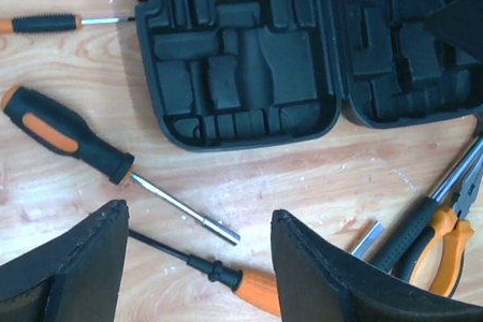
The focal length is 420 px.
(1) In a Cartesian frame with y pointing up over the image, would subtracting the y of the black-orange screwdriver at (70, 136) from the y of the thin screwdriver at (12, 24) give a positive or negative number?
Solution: positive
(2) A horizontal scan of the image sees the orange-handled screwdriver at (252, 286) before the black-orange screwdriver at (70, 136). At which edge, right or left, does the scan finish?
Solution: left
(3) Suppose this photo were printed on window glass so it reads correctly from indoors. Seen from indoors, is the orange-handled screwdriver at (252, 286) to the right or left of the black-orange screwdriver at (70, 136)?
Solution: right
